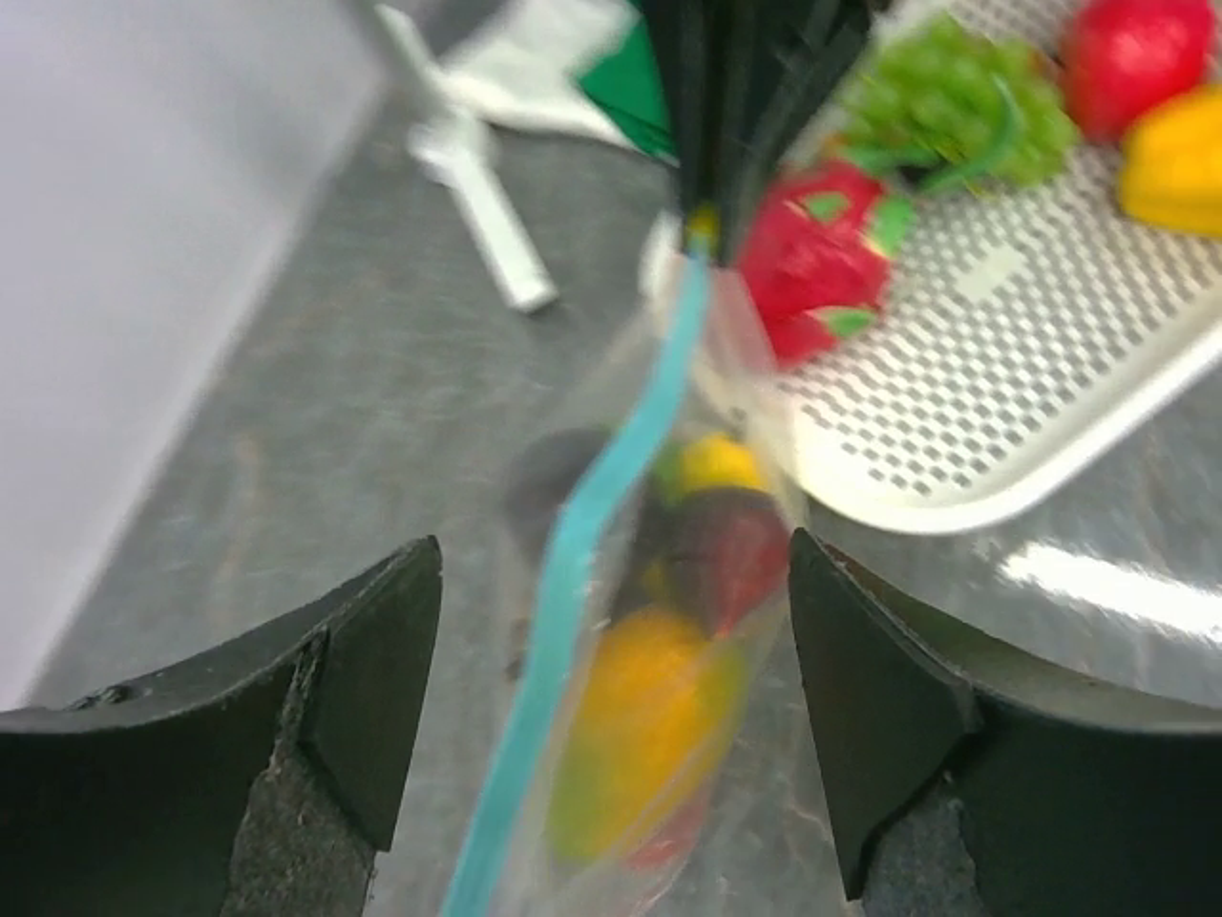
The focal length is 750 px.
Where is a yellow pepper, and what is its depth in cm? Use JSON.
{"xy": [1173, 148], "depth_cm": 37.2}
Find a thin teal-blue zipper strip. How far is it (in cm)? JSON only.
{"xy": [625, 459], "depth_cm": 22.2}
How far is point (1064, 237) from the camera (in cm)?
42.5
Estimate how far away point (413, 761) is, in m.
0.442
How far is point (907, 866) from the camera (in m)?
0.090
